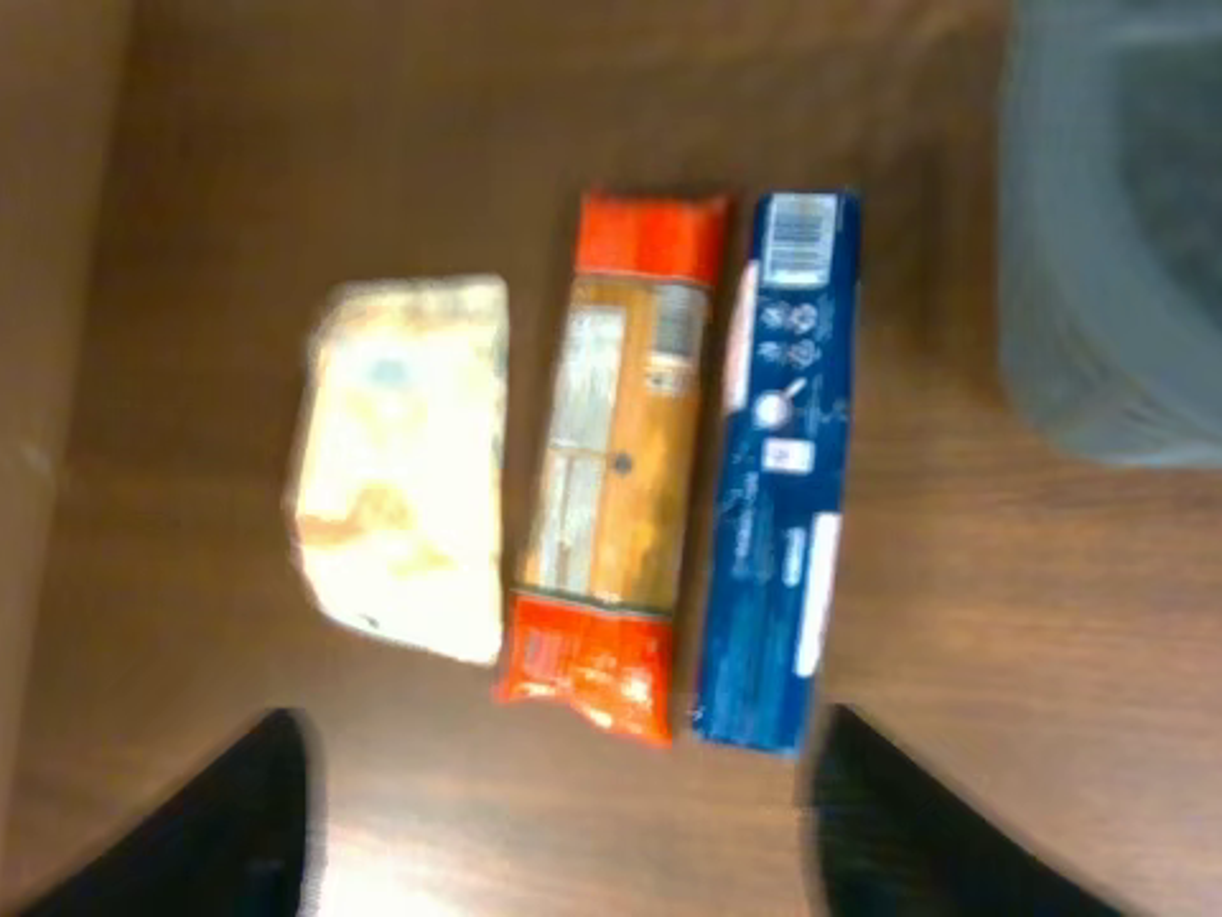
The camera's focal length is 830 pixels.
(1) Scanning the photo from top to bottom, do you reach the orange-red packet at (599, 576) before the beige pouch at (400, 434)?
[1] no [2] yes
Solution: [1] no
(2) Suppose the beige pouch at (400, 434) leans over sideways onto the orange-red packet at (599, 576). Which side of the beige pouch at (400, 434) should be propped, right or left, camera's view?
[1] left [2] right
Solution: [2] right
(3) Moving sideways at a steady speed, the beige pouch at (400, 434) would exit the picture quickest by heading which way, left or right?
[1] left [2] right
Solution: [1] left
